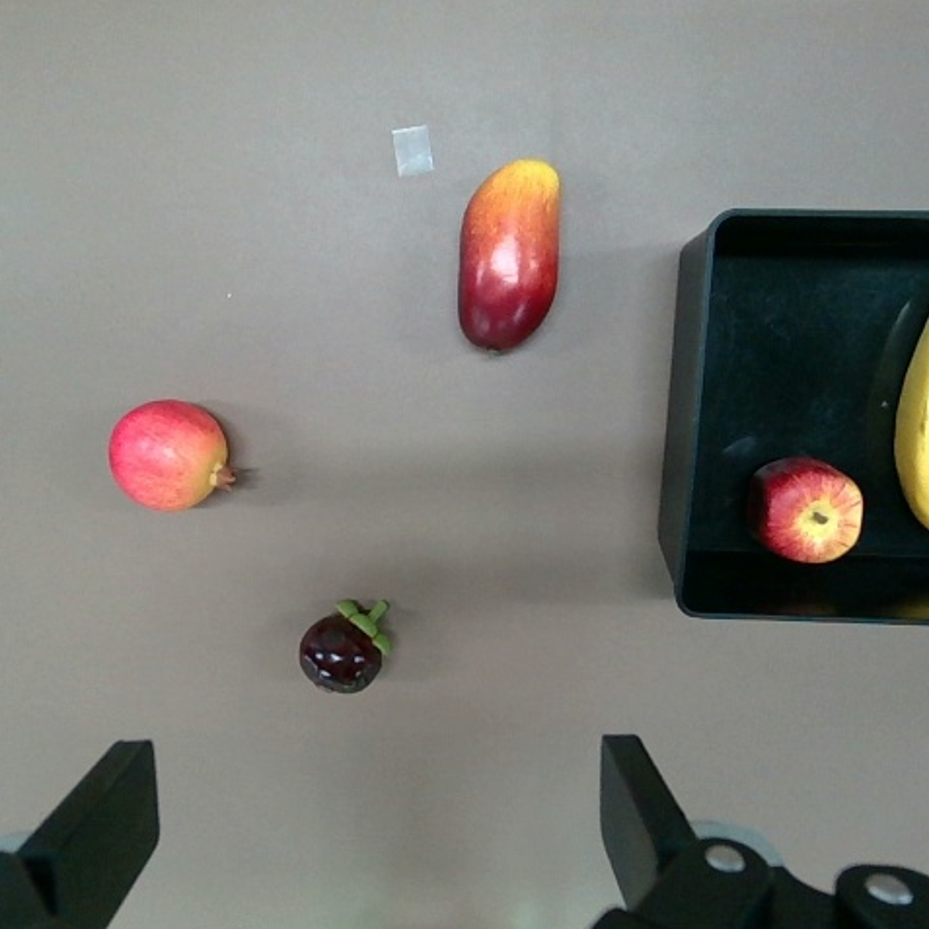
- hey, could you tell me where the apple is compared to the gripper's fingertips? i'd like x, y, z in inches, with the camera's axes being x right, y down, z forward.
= (10.0, -1.5, 12.6)
